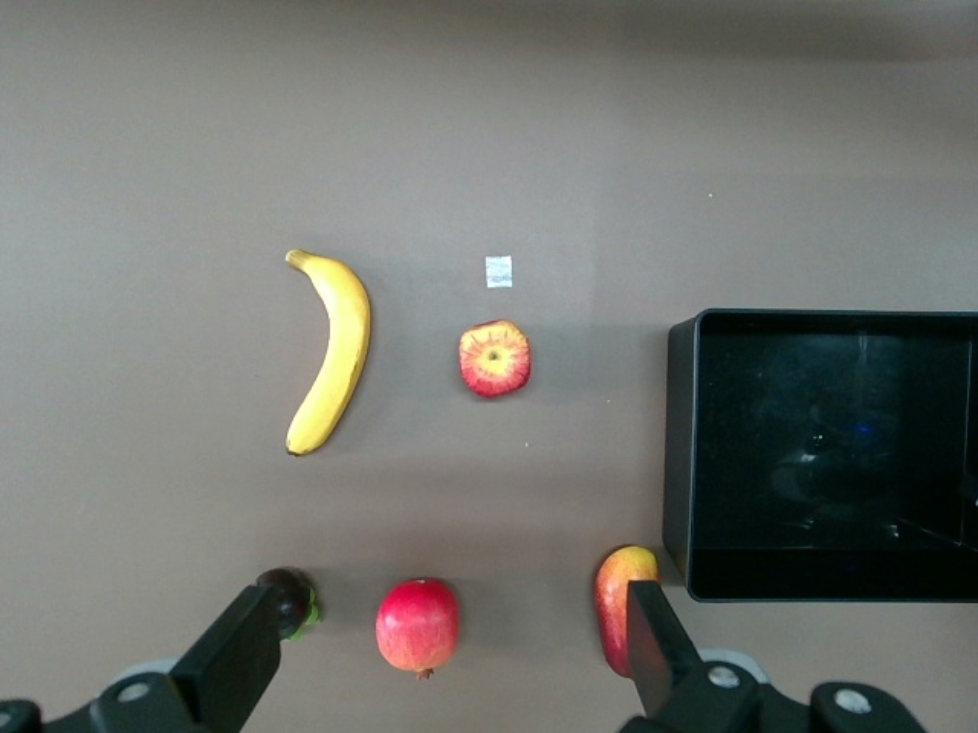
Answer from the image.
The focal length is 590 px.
**Question:** If the arm on the image's left takes whichever of the two is further left, which does it take, the banana or the apple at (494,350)?
**Answer:** The banana.

**Question:** Suppose the camera faces due south. Is the apple on the east or west side of the banana?
**Answer:** West.

**Question:** If y counts upward from the bottom of the image, does max(y of the small pale tag at (497,266), y of the pomegranate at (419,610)) equal the y of the small pale tag at (497,266)?
**Answer:** Yes.

